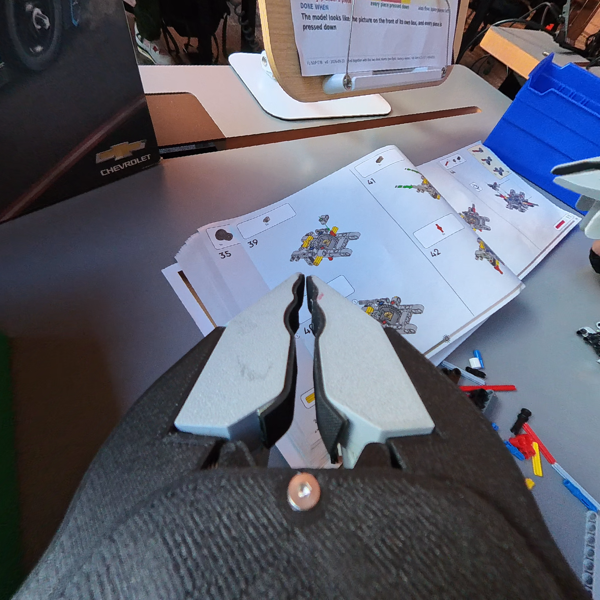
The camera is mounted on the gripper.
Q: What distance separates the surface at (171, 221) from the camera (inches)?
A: ~9.5 in.
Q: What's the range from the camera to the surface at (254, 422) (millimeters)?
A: ~67 mm.
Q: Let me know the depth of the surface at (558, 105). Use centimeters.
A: ~35.6 cm.
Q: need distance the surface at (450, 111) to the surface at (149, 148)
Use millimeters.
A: ~527 mm.
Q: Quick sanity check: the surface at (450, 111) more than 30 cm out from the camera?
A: Yes.
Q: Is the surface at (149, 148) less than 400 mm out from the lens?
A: Yes.
